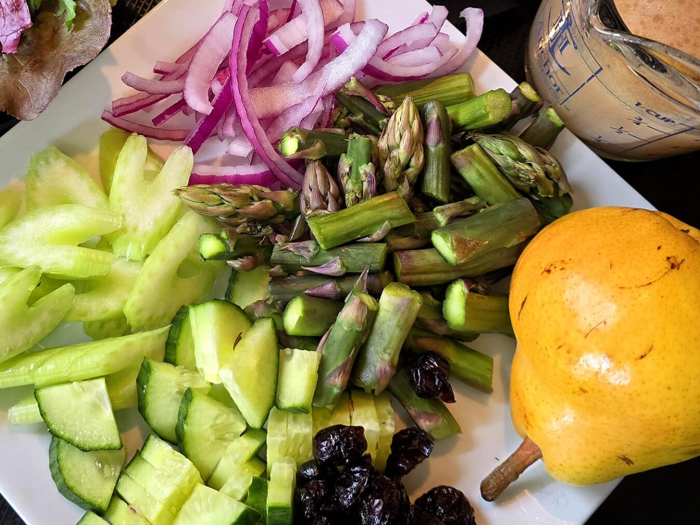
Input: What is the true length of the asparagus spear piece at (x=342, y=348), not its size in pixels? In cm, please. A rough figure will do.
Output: 4 cm
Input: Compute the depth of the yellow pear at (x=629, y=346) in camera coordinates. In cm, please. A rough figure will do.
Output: 35 cm
